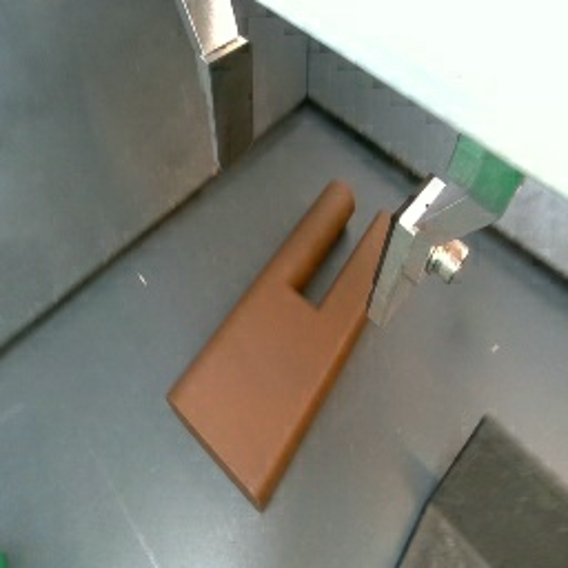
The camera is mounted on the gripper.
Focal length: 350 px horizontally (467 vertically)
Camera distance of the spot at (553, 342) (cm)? 20.9 cm.
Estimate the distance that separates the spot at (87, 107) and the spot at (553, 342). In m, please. Straight line: 0.305 m.
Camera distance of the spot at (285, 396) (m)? 0.167 m from the camera.
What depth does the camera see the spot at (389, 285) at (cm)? The depth is 12.7 cm.
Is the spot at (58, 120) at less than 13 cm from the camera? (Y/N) N
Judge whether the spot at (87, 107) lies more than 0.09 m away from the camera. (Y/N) Y
